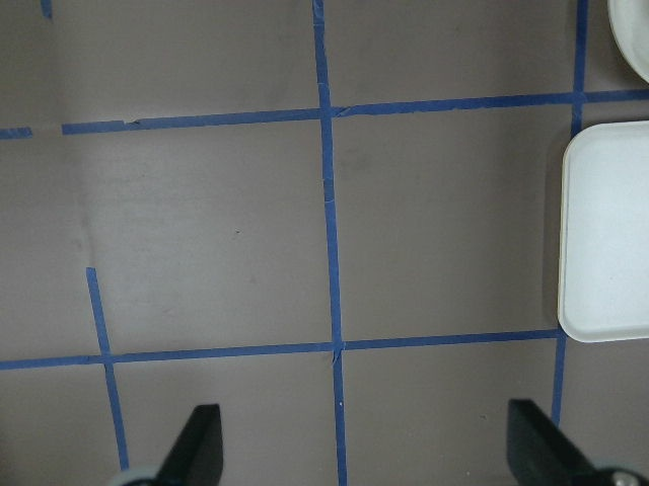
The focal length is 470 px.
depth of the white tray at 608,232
Measured from the camera, the white tray at 608,232 is 0.474 metres away.

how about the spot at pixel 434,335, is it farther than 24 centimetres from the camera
yes

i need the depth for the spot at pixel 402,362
The distance between the lens and the spot at pixel 402,362 is 0.508 metres.

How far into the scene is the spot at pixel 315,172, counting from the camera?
In camera coordinates, the spot at pixel 315,172 has a depth of 0.458 metres.

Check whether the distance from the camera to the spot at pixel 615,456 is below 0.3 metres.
no

